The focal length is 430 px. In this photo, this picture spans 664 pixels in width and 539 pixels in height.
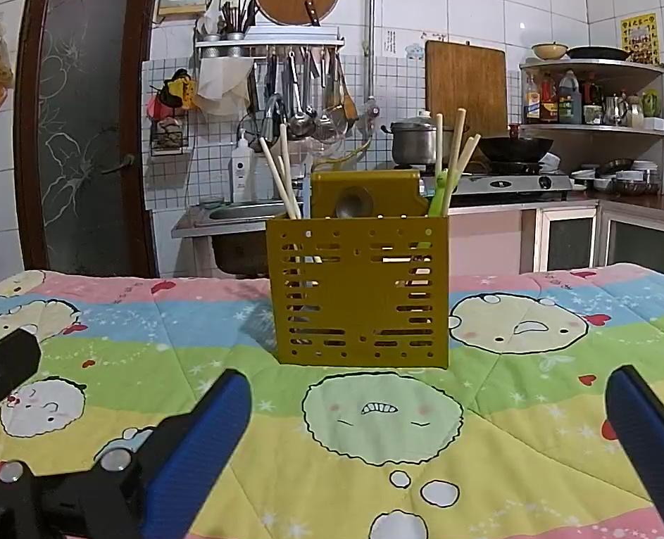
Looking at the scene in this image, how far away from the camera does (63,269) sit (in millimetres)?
1631

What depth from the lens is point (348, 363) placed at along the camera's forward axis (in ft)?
1.222

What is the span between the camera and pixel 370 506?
0.682 ft

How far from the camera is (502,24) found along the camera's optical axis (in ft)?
5.825

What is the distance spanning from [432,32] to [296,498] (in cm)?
196.9

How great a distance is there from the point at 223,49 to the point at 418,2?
90.0 cm

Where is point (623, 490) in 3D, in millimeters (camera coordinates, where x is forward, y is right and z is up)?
(173, 148, -125)

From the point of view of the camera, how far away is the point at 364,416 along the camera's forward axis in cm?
29.1

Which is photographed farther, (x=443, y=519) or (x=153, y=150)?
(x=153, y=150)

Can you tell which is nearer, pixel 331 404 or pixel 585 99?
pixel 331 404

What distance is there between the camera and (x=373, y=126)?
1.723m

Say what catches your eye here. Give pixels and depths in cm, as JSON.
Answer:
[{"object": "mustard-yellow slotted utensil caddy", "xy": [362, 291], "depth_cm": 35.5}, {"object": "green utensil", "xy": [439, 195], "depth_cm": 37.0}]

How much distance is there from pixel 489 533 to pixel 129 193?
1.743 meters

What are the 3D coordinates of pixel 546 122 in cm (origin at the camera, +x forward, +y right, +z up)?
(185.1, 102.8, 72.4)

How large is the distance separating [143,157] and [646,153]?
7.604 ft

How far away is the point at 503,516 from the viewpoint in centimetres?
18.3

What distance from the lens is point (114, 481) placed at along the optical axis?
6.8 cm

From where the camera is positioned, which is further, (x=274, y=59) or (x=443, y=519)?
(x=274, y=59)
